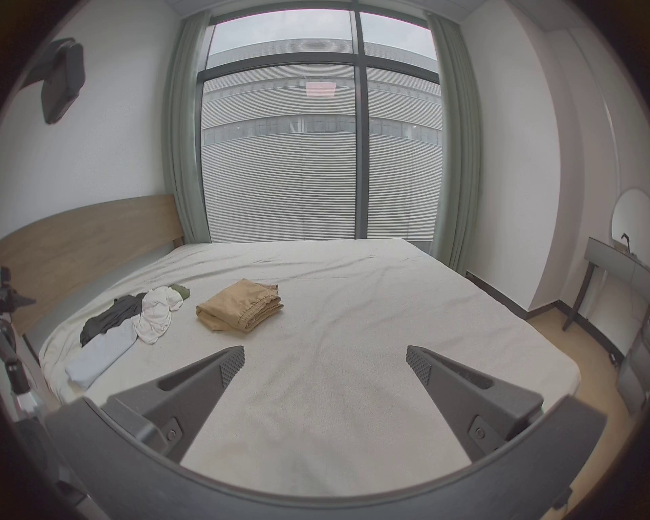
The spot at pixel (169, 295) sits 538 mm from the camera.
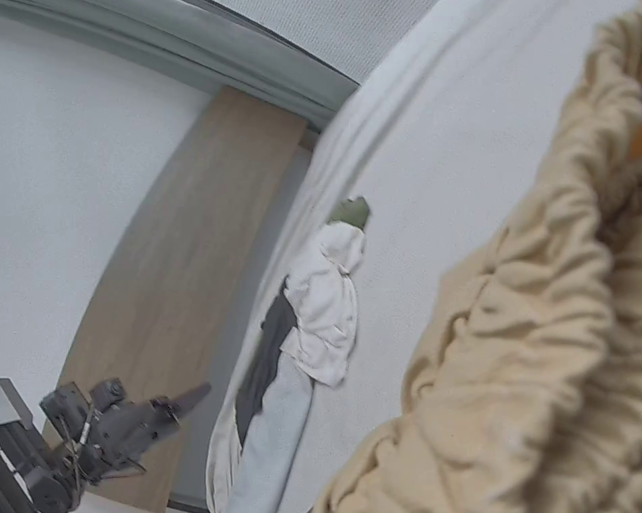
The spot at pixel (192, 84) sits 1443 mm from the camera.
